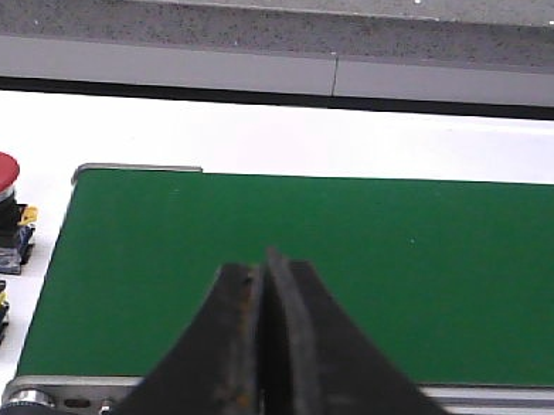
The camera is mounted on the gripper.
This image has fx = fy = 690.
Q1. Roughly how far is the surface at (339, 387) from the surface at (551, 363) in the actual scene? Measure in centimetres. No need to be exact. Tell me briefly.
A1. 30 centimeters

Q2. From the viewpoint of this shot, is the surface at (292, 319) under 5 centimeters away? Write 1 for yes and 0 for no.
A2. 0

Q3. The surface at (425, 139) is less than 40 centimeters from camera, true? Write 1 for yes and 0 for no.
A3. 0

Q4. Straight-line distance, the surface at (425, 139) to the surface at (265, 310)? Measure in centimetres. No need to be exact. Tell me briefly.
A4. Looks like 50 centimeters.

